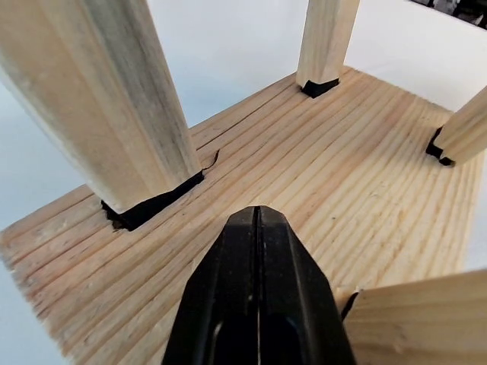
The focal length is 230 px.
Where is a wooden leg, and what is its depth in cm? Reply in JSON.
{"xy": [330, 18], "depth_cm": 14.6}
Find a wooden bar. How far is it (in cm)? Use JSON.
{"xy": [84, 62], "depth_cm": 6.4}
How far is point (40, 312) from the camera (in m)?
0.08
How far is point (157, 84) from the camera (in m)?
0.08
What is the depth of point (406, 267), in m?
0.10
